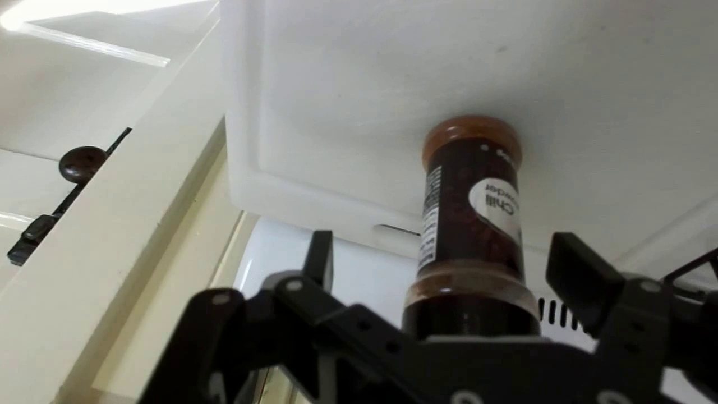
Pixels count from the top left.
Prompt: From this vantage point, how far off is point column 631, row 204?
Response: approximately 23.2 centimetres

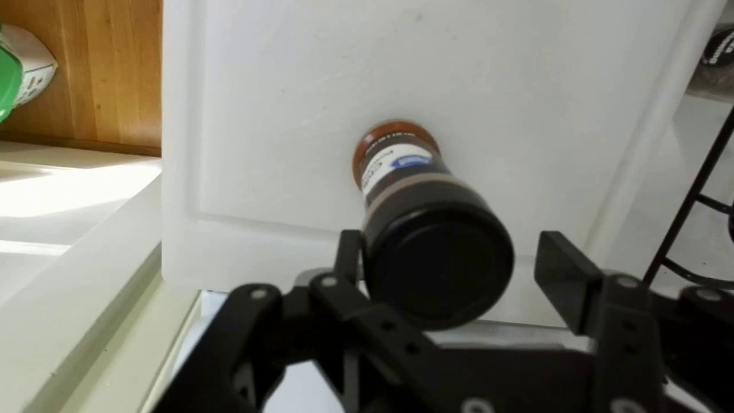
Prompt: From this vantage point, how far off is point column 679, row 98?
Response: approximately 24.4 centimetres

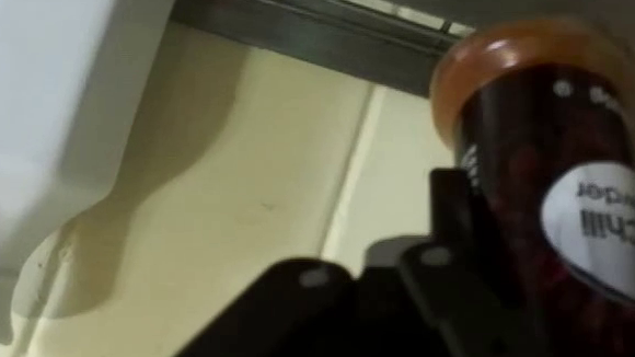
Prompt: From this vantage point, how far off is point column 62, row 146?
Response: approximately 23.1 centimetres

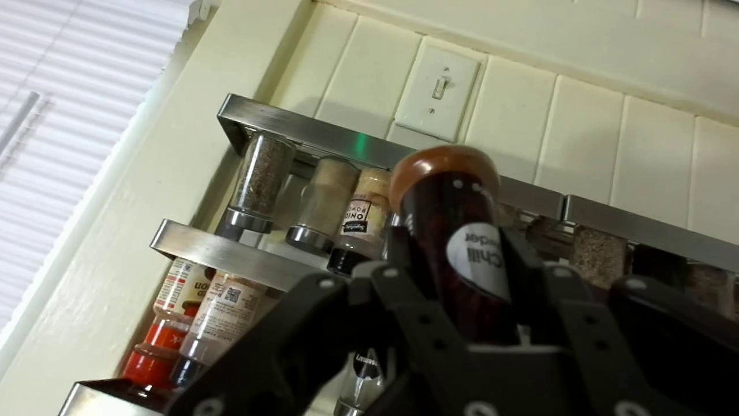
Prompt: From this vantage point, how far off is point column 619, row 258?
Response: approximately 35.4 centimetres

